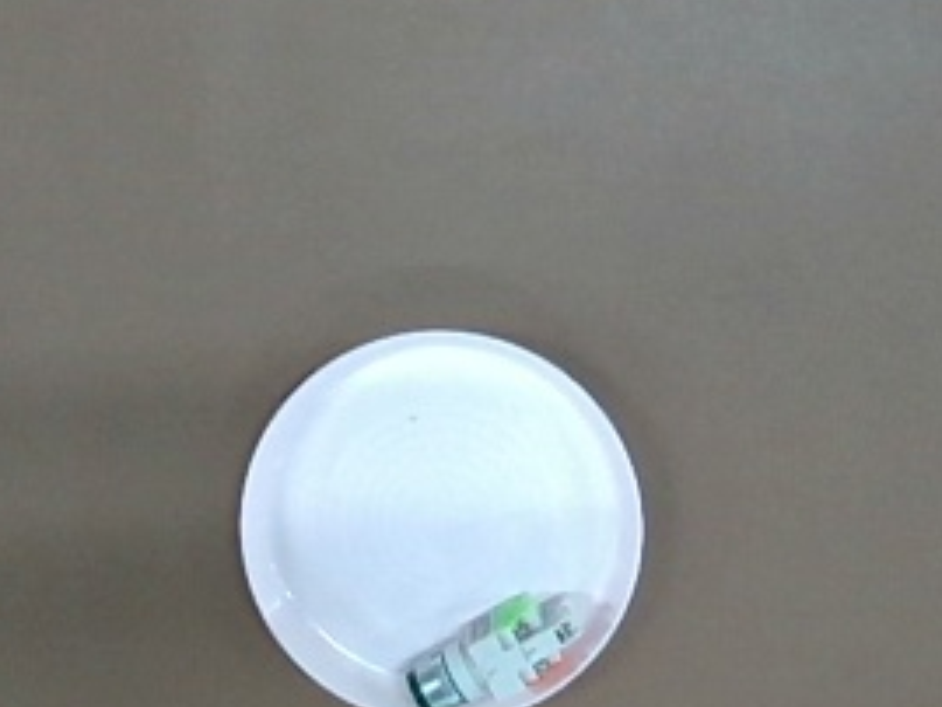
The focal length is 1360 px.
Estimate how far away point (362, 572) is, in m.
0.637
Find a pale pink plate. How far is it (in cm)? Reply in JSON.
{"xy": [390, 481], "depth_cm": 63.4}
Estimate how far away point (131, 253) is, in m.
0.633
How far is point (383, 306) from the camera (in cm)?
63.1
